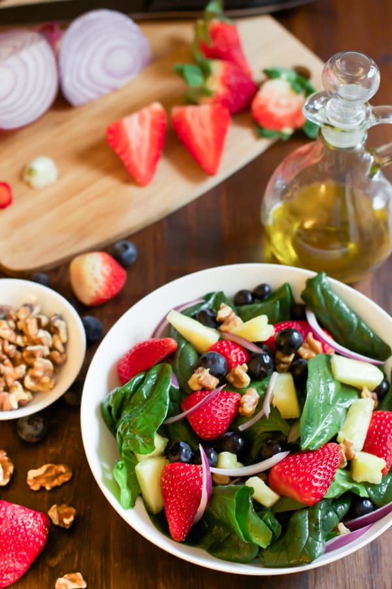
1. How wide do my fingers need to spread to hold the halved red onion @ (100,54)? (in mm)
64 mm
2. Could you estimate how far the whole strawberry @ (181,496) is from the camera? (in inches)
20.2 in
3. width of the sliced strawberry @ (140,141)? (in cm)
3.5 cm
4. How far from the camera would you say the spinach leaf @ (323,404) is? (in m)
0.532 m
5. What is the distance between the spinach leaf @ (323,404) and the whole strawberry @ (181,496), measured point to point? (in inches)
3.2 in
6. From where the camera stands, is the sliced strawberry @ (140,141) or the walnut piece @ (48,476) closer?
the walnut piece
